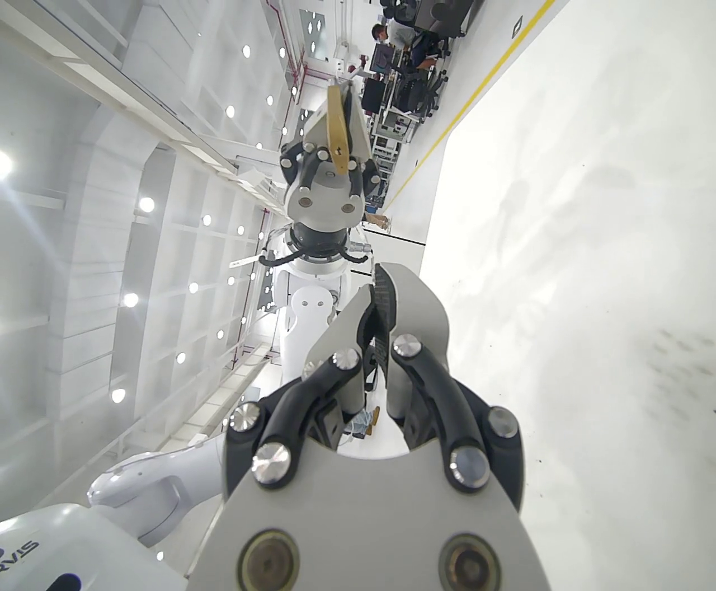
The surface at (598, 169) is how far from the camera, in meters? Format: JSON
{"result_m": 0.225}
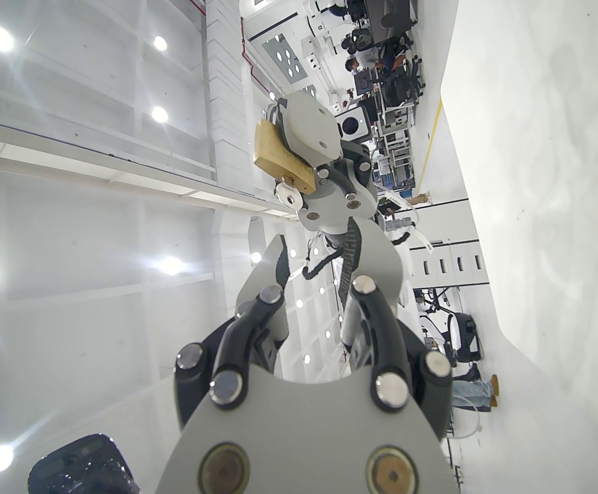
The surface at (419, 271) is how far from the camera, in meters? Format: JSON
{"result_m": 2.256}
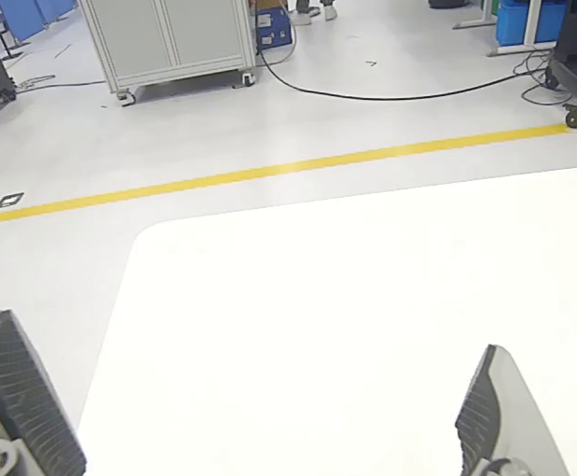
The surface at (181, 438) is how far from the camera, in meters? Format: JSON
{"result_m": 0.265}
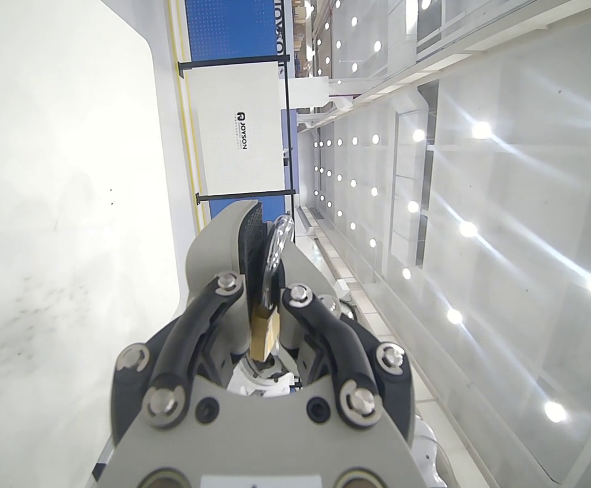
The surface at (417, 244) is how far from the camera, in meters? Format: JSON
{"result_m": 7.047}
